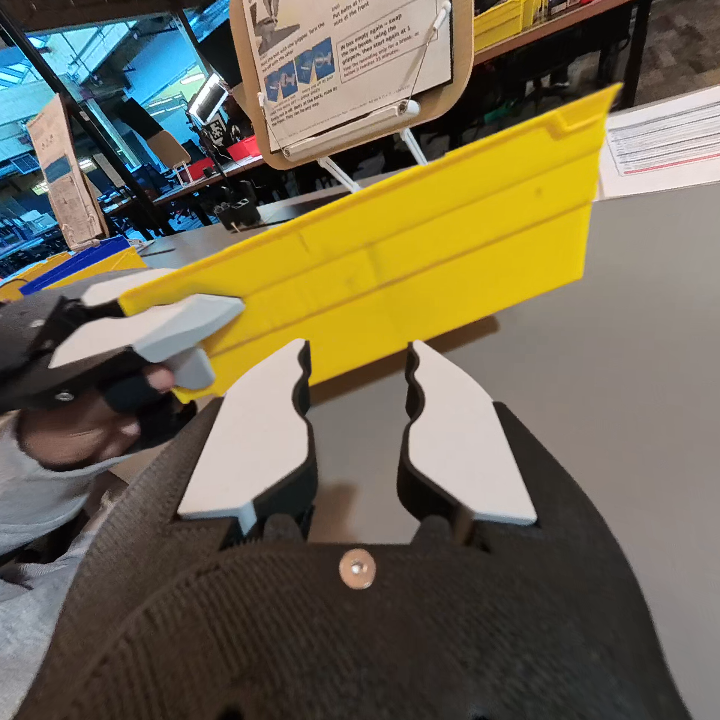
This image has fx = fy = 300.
depth at the point at (613,465) - 16.5 cm
camera distance difference the point at (284,149) vs the point at (197,505) - 39.8 cm
the point at (530,512) vs the point at (135,297) nearer camera - The point at (530,512)
depth reading for the point at (131,387) - 16.4 cm
the point at (284,149) distance from the point at (613,465) - 54.4 cm
distance from camera to the point at (243,397) - 9.3 cm
